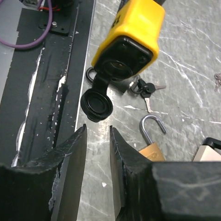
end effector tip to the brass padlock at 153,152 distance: 276 mm.
